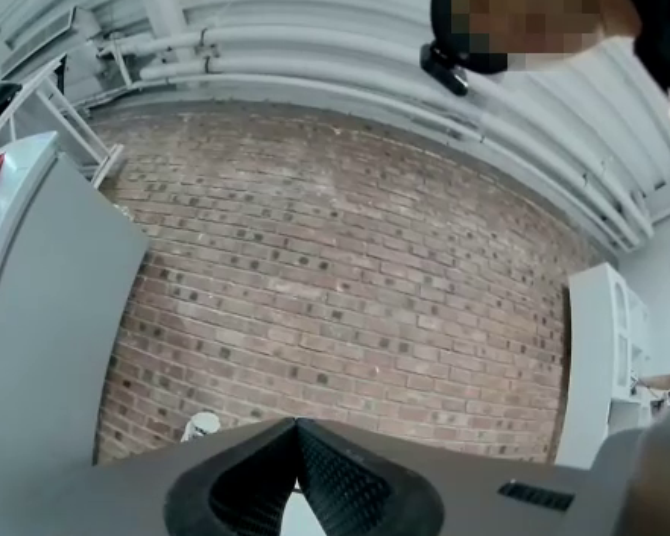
* **nearer of the spot at pixel (316, 495) and the spot at pixel (301, 305):** The spot at pixel (316, 495)
* **the spot at pixel (400, 116) depth estimate:** 127.7 cm
* **d(the spot at pixel (400, 116), the spot at pixel (301, 305)):** 124.5 cm
* **camera range to the spot at pixel (394, 310):** 86.2 cm
* **3D distance between the spot at pixel (145, 298) and the spot at pixel (120, 377):** 33.3 cm
